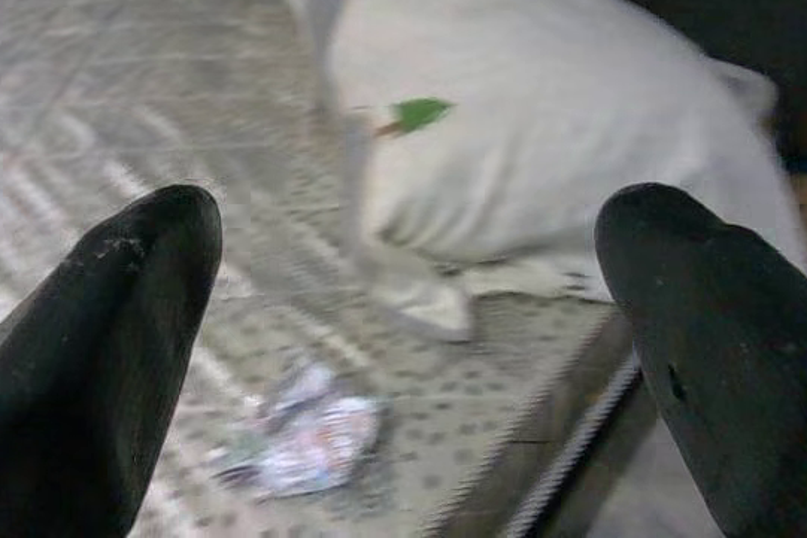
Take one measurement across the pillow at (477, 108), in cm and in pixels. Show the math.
True size: about 30.6 cm
Edge pixels: (348, 140), (703, 55)
Size in pixels = sqrt((703 - 348)^2 + (140 - 55)^2) = 365 px
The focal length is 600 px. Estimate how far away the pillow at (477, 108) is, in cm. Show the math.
Distance = focal length * true size / size in pixels = 600 * 30.6 / 365 = 50.3 cm
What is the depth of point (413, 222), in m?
0.43
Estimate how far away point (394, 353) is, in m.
0.45
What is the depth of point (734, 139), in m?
0.46
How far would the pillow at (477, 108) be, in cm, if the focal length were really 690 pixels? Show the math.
Distance = focal length * true size / size in pixels = 690 * 30.6 / 365 = 57.8 cm
